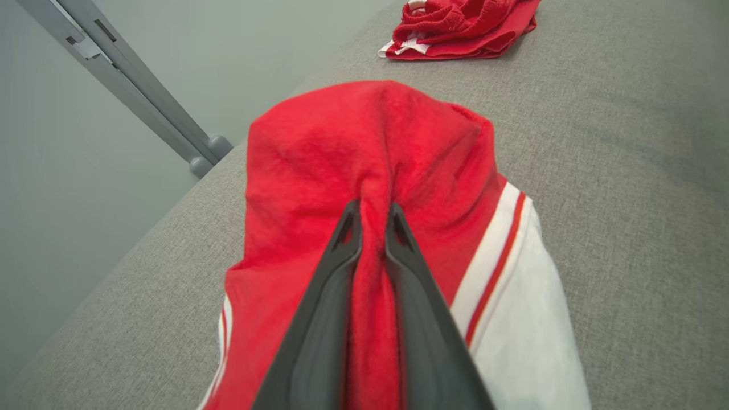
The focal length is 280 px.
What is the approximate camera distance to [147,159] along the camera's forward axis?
52.6 cm

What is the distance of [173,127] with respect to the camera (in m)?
0.555

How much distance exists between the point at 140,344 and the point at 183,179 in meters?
0.501

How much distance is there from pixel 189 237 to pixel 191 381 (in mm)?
127

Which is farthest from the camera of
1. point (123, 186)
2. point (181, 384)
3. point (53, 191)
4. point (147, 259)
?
point (123, 186)

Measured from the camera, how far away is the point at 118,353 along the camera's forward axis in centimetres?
17.6

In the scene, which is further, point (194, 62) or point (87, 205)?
point (194, 62)

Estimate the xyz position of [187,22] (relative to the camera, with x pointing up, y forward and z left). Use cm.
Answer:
(33.7, 51.6, 33.8)

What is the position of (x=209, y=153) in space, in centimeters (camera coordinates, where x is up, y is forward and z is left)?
(10.5, 63.6, 35.4)

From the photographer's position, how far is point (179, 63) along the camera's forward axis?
0.532 m

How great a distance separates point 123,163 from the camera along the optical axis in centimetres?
49.2

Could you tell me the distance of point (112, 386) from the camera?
163 millimetres

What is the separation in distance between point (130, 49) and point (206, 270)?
18.77 inches

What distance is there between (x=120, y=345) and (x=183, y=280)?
0.177 ft

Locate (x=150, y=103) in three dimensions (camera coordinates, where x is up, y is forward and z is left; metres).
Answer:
(0.179, 0.507, 0.398)

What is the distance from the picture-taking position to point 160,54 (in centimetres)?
50.0

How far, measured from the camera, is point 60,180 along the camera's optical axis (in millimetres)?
416

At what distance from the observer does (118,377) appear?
16.5 cm

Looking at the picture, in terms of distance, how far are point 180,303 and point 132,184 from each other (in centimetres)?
44.6

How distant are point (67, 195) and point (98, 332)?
0.389 m

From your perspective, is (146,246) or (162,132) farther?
(162,132)

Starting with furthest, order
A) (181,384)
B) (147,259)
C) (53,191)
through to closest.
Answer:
(53,191)
(147,259)
(181,384)
